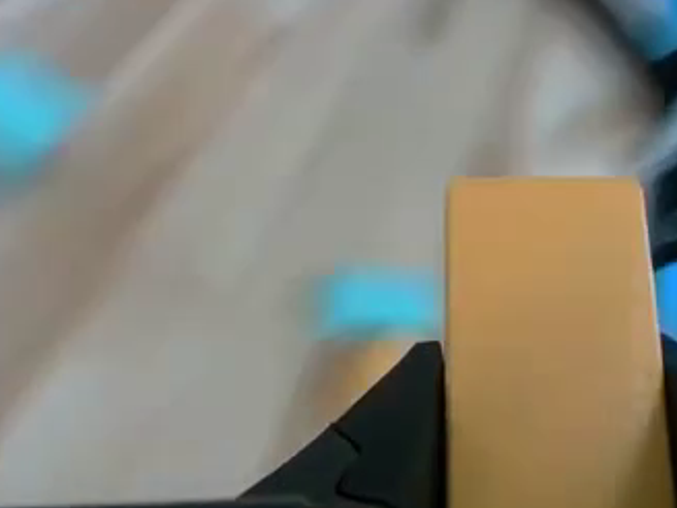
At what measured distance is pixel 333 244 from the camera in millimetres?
344

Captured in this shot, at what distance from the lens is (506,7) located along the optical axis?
1.742 ft

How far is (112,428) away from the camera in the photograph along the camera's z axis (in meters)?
0.258

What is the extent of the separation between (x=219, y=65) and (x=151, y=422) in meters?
0.174

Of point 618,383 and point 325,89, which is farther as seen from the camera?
point 325,89

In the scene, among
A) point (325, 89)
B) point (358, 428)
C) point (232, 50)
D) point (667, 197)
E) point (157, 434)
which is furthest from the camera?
point (667, 197)

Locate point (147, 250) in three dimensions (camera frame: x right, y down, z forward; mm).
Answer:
(-75, -1, 290)

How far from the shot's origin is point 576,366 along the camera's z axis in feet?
0.275

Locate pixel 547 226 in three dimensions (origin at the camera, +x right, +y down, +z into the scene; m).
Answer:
(0.029, -0.004, 0.091)

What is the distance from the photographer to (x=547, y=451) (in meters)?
0.081

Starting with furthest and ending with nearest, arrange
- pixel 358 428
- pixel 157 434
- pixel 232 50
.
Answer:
pixel 232 50 → pixel 157 434 → pixel 358 428

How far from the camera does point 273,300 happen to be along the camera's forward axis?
31.3cm

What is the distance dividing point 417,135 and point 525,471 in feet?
1.138

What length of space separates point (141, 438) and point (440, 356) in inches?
7.59

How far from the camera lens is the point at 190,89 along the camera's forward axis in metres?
0.328

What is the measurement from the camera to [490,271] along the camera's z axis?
0.295 ft

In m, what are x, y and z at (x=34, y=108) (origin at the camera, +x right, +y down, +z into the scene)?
(-0.101, -0.050, 0.253)

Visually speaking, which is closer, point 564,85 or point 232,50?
point 232,50

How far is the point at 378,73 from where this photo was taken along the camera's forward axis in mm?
409

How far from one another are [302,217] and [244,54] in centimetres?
9.0

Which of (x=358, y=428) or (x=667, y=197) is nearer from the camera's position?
(x=358, y=428)

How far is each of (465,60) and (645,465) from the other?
42.5 cm

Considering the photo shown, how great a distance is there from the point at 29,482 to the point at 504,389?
204mm
